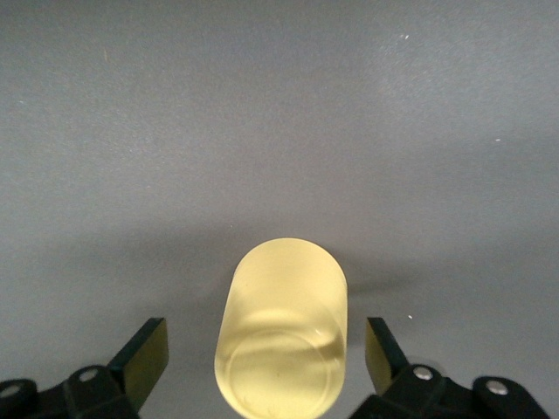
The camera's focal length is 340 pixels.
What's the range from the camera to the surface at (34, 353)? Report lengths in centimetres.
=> 24.0
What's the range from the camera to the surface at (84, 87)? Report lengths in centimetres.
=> 20.6
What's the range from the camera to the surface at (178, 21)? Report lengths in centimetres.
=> 19.7
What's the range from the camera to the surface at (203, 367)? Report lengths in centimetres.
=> 23.7
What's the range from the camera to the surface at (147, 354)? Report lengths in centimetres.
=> 13.0
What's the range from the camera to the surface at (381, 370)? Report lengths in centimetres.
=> 12.4
